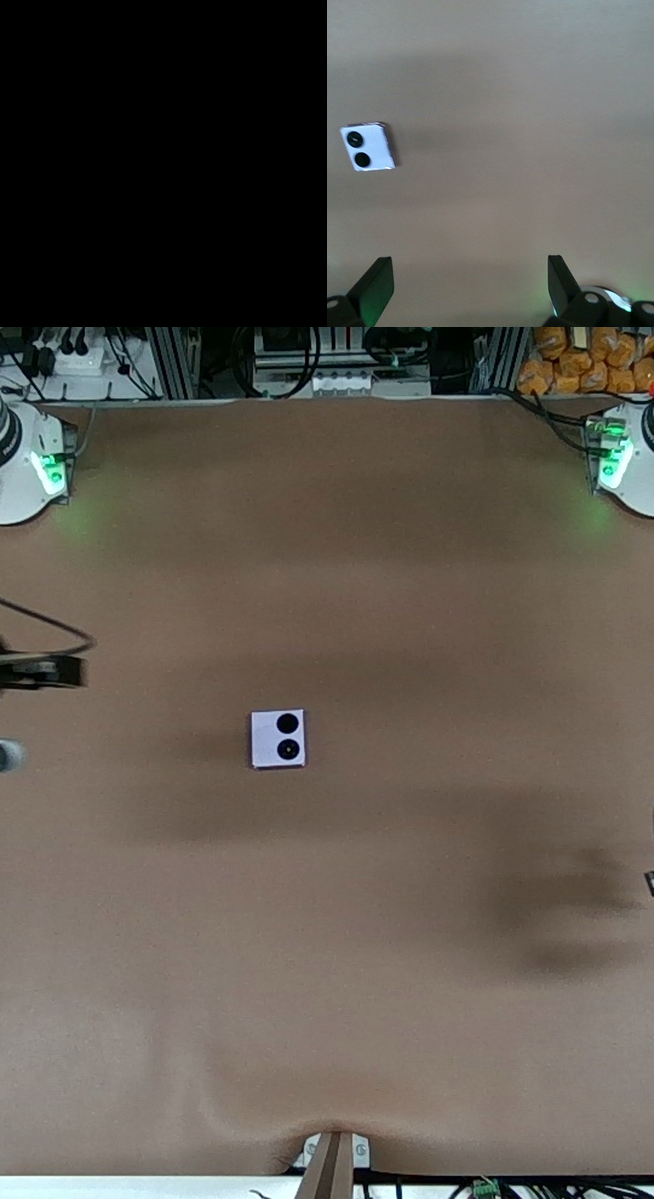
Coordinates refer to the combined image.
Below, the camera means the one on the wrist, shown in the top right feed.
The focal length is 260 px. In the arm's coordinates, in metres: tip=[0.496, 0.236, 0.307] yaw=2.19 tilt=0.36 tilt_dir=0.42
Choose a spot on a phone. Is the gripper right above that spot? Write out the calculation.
Phone: at (368, 147)
Going straight down, the gripper lands at: (493, 116)
Error right in the image ≈ -0.214 m
Error up in the image ≈ -0.050 m
Image right, in the arm's axes = (cos(yaw), sin(yaw)) = (cos(2.19), sin(2.19)) = (-0.580, 0.814)
Image up, in the arm's axes = (-sin(yaw), cos(yaw)) = (-0.814, -0.580)
Move = error right × image right + error up × image up = -0.214 × (-0.580, 0.814) + (-0.050) × (-0.814, -0.580) = (0.165, -0.145) m
Target = tip + move = (0.496, 0.236) + (0.165, -0.145) = (0.661, 0.091) m
Length of the move = √(0.165² + (-0.145)²) = 0.220 m
Lined up (within 0.02 m)? 0.220 ≥ 0.02, so no
